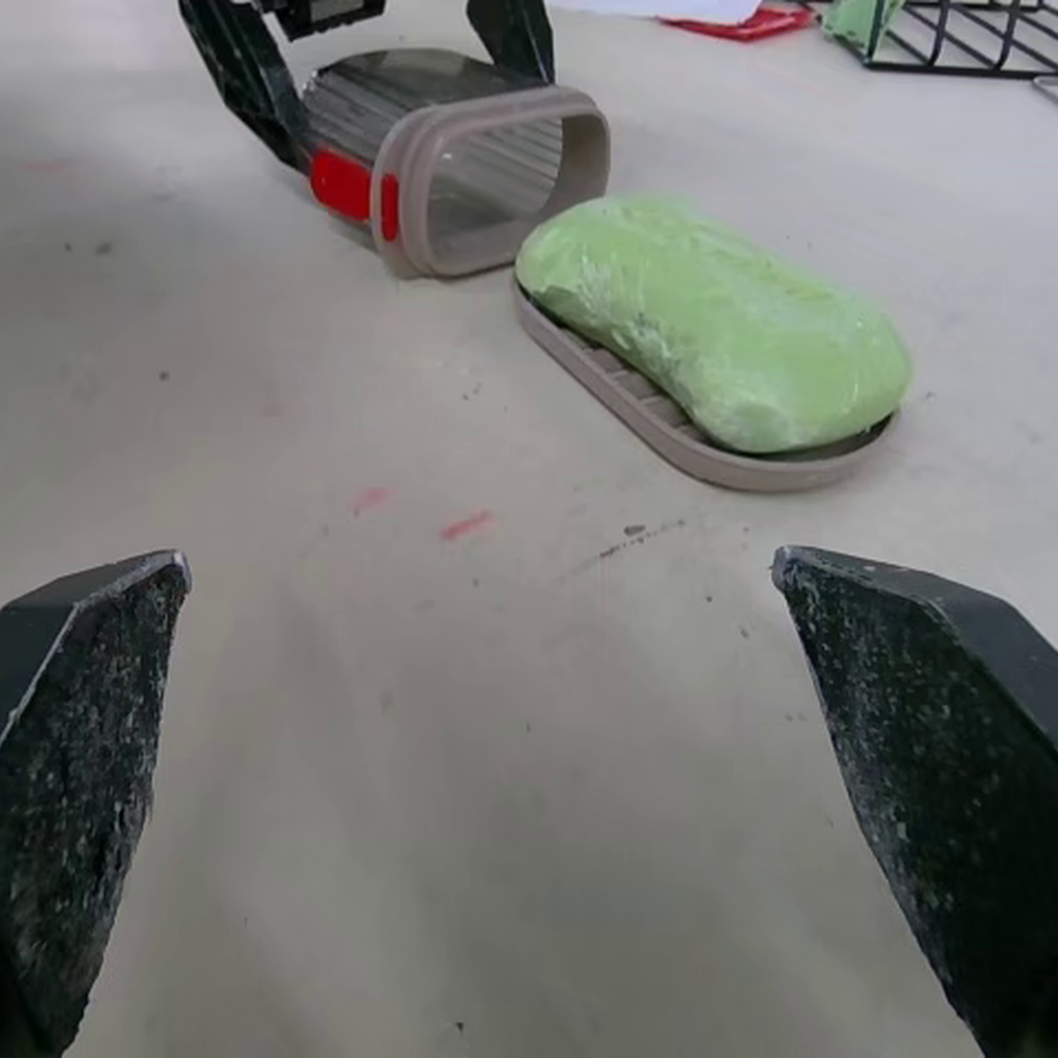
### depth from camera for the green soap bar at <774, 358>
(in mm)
164

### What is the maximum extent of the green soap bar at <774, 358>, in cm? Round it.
9

